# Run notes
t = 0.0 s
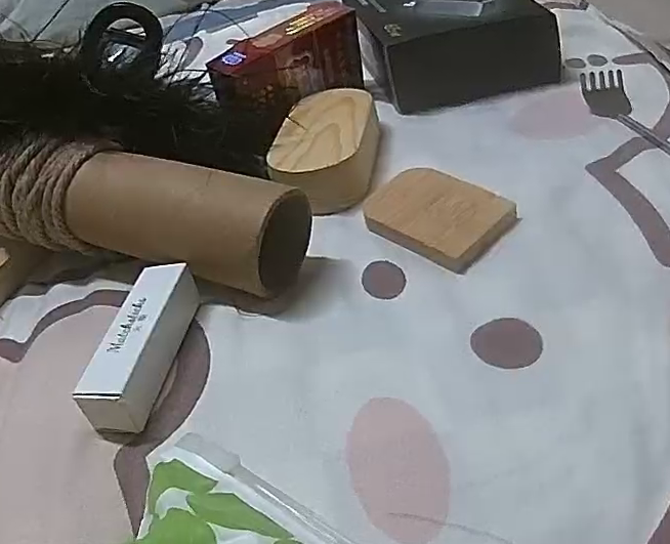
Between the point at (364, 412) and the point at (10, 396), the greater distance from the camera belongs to the point at (10, 396).
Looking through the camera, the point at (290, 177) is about 267 mm away.
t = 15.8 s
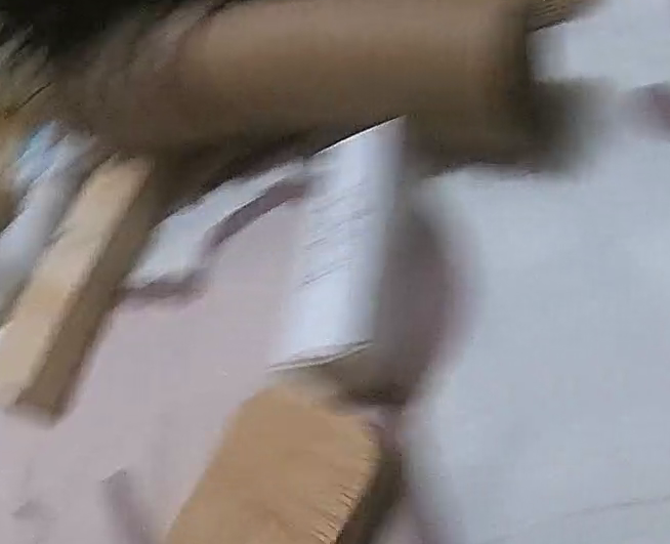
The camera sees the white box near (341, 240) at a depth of 144 mm.
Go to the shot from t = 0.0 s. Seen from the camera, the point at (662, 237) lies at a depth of 228 mm.
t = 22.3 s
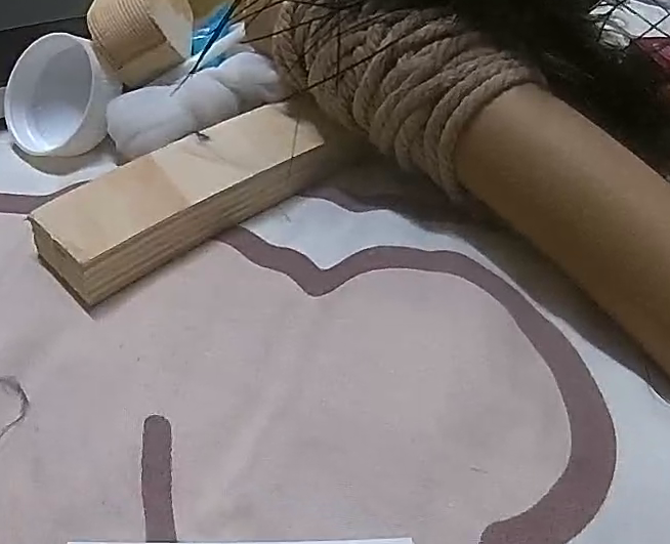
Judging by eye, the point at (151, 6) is 214 mm from the camera.
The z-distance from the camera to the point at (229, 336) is 164 mm.
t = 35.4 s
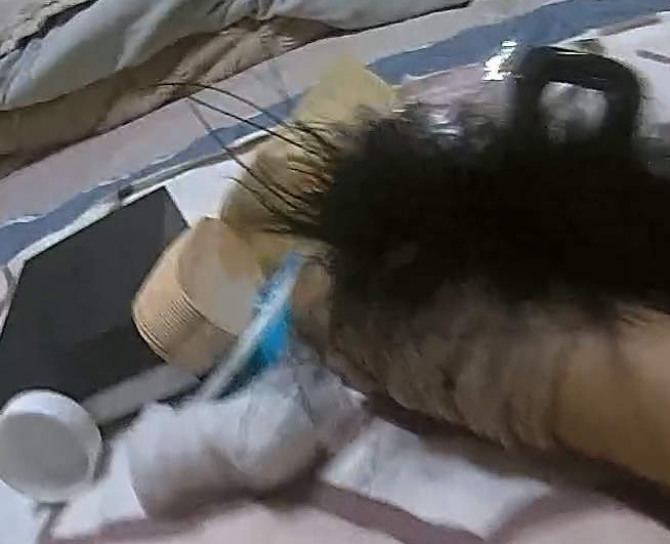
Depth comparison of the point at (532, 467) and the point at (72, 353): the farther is the point at (72, 353).
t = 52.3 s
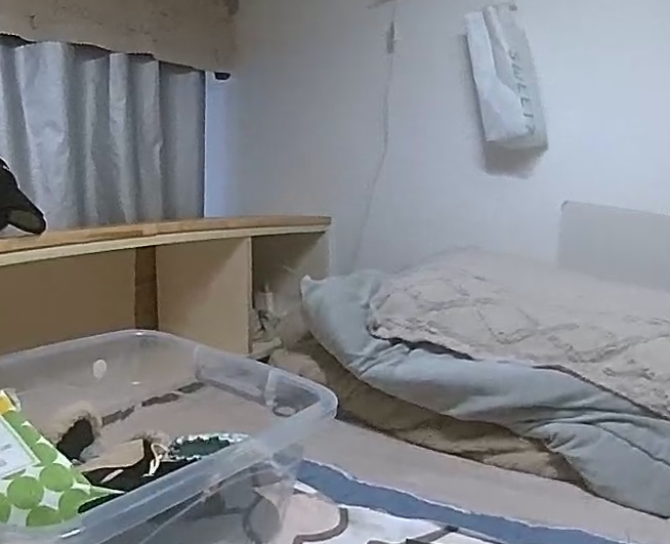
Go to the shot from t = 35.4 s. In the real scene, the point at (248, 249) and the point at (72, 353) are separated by 86 mm, point to point.
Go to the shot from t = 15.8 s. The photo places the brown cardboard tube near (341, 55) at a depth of 159 mm.
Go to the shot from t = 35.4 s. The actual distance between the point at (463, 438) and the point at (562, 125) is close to 101 mm.
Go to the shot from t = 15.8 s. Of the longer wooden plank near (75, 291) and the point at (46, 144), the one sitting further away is the point at (46, 144).
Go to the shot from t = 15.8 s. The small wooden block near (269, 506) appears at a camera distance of 122 mm.
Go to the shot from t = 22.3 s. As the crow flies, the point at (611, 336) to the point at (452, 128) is 73 mm.
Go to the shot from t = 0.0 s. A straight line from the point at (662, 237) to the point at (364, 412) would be 142 mm long.
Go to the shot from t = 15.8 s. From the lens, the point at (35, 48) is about 215 mm away.
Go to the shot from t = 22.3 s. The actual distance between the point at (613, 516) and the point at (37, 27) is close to 262 mm.
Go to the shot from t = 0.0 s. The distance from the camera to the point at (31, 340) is 238 mm.
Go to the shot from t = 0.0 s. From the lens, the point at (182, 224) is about 223 mm away.
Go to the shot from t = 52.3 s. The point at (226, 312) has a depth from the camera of 1311 mm.
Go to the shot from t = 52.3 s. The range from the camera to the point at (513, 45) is 1275 mm.
